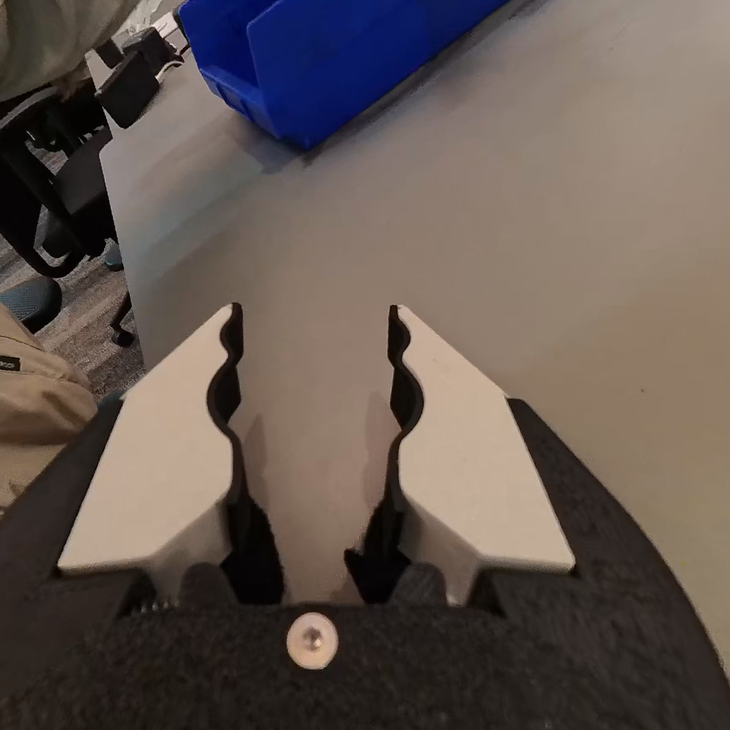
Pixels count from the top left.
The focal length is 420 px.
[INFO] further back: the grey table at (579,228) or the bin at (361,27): the bin
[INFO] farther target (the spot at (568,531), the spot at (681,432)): the spot at (681,432)
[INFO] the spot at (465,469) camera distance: 79mm
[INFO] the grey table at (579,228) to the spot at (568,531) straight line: 191mm
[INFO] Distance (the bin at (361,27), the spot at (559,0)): 159mm
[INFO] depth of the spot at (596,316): 193mm
